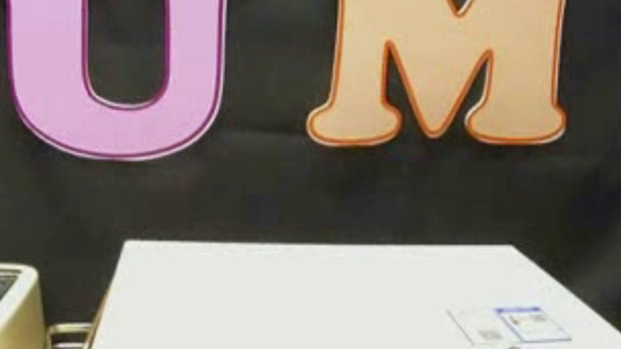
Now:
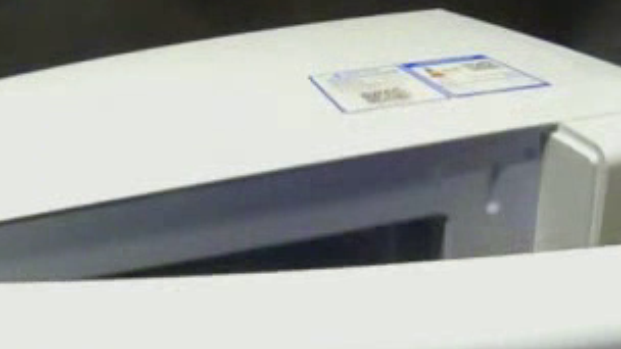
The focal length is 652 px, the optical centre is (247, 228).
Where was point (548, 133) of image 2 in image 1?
out of view
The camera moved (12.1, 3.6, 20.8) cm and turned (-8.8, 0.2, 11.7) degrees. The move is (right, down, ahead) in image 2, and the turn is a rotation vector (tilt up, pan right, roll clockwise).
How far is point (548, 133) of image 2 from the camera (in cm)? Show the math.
Match in image 1: out of view, so can't triangulate
Depth by eye ≈ 17.4 cm
